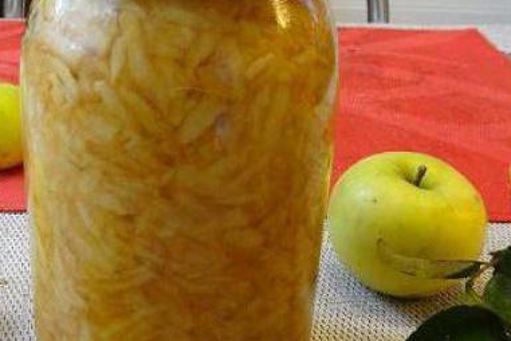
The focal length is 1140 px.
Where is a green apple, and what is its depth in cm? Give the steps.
Location: (404, 220)
Opposite edges: (329, 222), (486, 219)
Apparent size = √((486 − 329)² + (222 − 219)²) = 157 px
Physical size ≈ 6.0 cm
Distance = focal length × physical size / apparent size = 1140 × 6.0 / 157 = 43.6 cm
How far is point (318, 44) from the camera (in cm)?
34.0
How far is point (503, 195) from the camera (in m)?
0.540
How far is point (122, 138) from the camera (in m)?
0.328
